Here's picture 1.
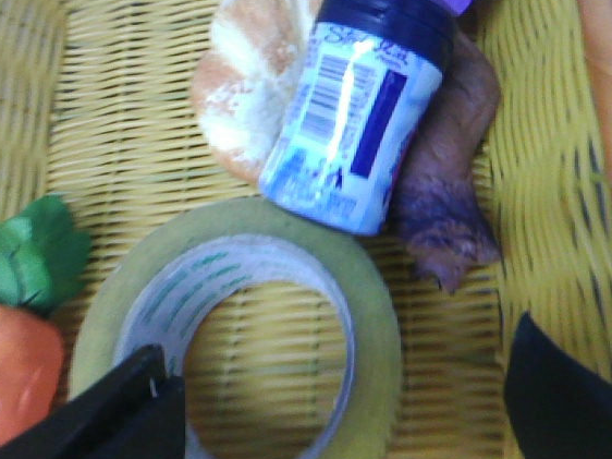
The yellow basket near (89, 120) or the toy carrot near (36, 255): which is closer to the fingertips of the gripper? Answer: toy carrot
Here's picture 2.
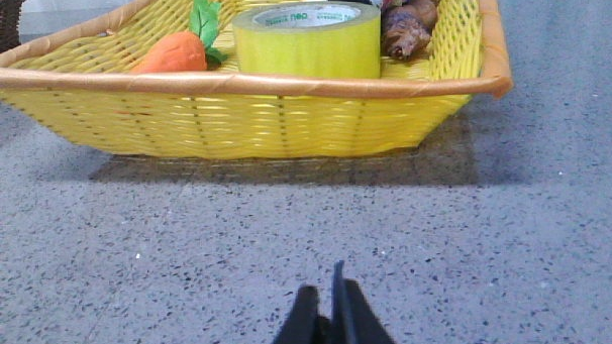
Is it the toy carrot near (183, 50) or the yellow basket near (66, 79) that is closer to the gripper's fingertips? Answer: yellow basket
